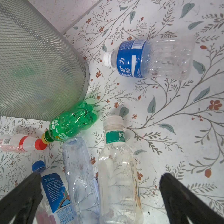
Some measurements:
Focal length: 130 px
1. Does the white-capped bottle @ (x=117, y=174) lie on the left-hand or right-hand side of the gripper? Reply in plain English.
Right!
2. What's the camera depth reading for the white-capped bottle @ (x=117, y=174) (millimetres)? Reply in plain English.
The camera is 198 mm from the white-capped bottle @ (x=117, y=174).
